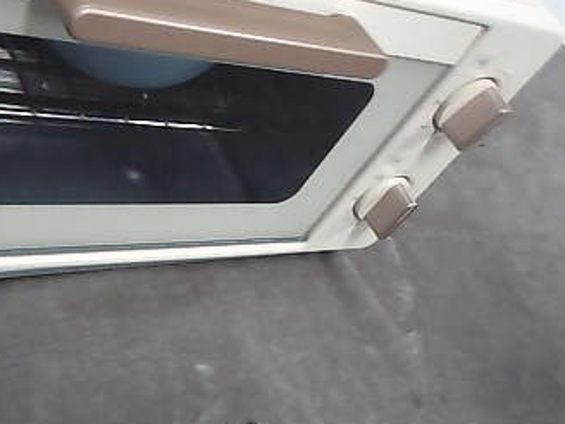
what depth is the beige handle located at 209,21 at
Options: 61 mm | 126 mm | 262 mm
262 mm
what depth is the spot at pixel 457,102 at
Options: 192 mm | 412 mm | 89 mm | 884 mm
412 mm
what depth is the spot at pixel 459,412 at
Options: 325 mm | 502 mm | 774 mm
502 mm
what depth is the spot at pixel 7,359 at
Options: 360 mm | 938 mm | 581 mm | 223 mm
360 mm
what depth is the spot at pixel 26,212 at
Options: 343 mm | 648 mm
343 mm
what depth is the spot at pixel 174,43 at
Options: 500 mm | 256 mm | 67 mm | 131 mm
256 mm
